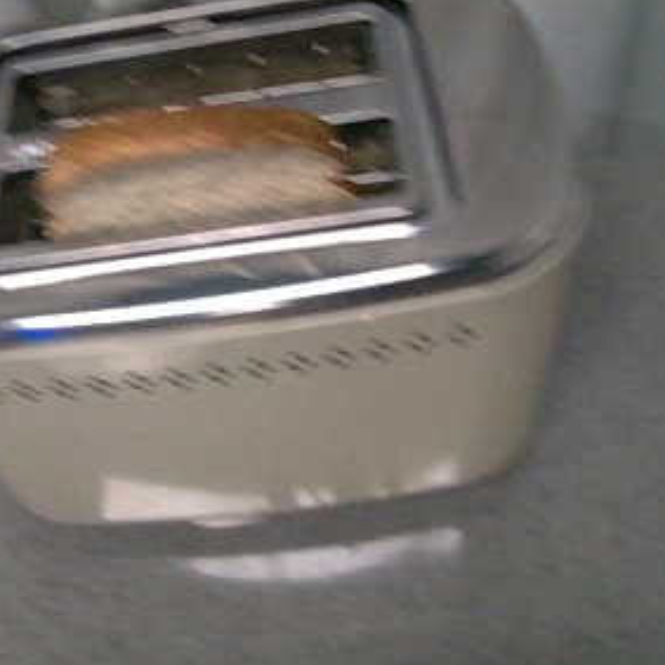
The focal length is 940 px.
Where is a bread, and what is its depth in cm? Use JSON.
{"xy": [128, 175], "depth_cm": 28.1}
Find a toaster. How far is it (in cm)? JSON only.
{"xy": [239, 373], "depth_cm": 31.1}
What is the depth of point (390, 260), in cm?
28.3
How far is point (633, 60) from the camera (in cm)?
52.5
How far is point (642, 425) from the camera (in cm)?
42.4
